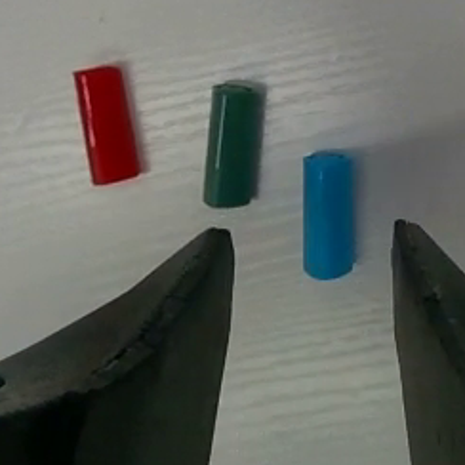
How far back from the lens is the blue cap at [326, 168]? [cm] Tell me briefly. Approximately 18.4 cm.
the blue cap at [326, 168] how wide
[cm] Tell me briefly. 1.2 cm
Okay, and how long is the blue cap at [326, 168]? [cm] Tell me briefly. Looks like 3.2 cm.
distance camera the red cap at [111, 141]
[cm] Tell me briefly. Its depth is about 19.5 cm.
